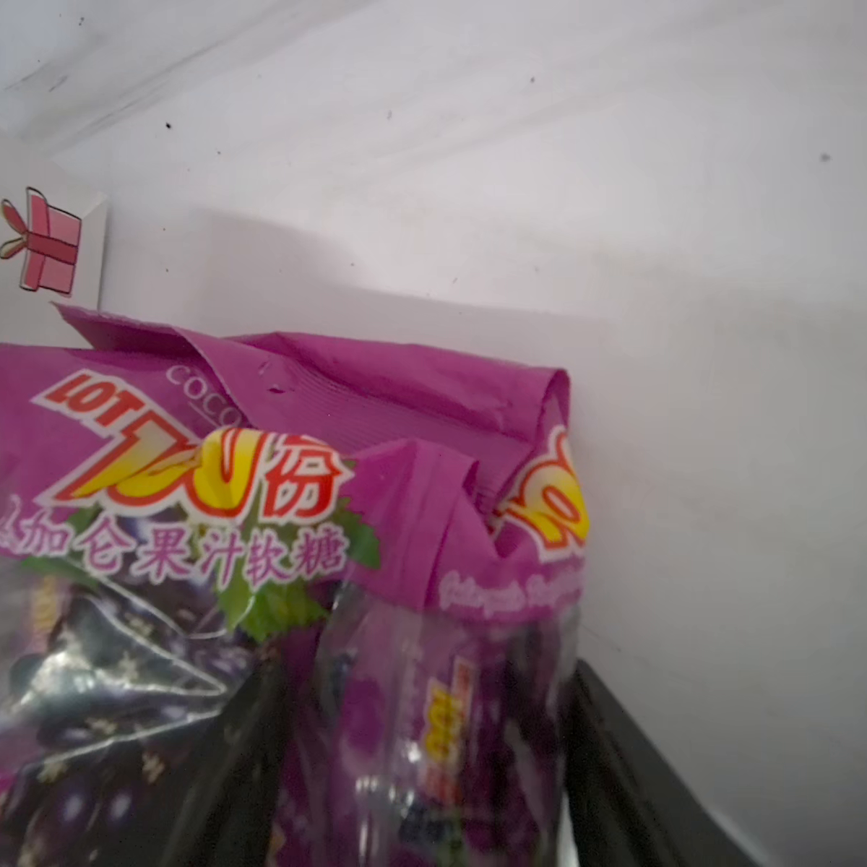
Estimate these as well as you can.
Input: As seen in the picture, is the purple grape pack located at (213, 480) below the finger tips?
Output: No.
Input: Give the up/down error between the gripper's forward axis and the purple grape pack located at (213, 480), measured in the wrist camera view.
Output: Up by 35 mm.
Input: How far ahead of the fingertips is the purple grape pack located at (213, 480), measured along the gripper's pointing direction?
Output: 16 mm.
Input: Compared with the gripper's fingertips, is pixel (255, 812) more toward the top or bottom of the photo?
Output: Bottom.
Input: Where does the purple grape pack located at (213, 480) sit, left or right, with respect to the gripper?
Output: Left.
